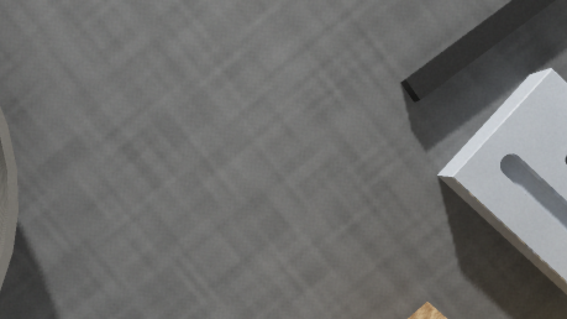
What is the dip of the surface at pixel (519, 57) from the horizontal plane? approx. 0 deg
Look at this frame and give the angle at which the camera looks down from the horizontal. approx. 88 deg
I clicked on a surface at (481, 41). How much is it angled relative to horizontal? approx. 0 deg
